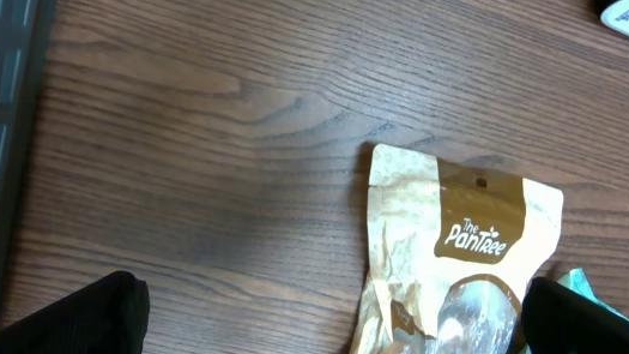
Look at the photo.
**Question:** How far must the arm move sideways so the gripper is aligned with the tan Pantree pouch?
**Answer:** right by 8.2 cm

